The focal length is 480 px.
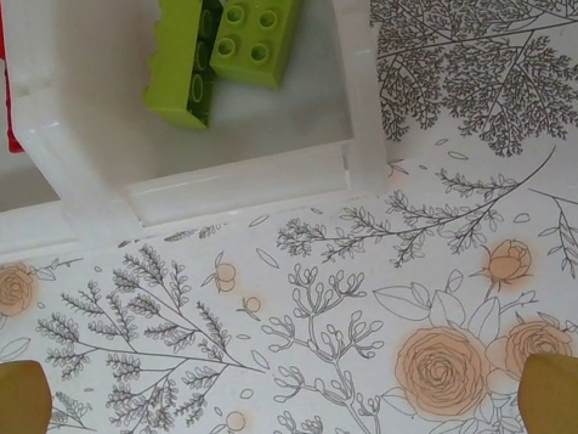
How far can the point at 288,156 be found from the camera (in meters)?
0.186

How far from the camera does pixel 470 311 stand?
0.212 m

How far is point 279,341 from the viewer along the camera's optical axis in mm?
225

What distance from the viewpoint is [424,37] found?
225 millimetres

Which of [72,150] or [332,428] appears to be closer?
[72,150]

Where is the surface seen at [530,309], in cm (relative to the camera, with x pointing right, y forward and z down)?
(10.5, 20.8, 4.0)

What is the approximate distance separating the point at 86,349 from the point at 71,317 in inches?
0.72

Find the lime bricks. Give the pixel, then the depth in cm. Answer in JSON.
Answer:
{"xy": [230, 26], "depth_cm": 21.7}

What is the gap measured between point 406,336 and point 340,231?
55mm

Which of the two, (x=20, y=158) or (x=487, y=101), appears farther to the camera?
(x=20, y=158)

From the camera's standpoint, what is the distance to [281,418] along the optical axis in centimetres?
22.2

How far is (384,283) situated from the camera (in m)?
0.219

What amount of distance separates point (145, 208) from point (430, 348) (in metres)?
0.139

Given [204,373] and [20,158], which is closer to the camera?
[204,373]

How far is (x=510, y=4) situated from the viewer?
0.219 metres

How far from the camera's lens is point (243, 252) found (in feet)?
0.760

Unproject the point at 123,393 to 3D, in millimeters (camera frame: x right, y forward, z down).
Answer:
(-82, 236, 88)

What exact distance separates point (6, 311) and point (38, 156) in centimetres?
12.0
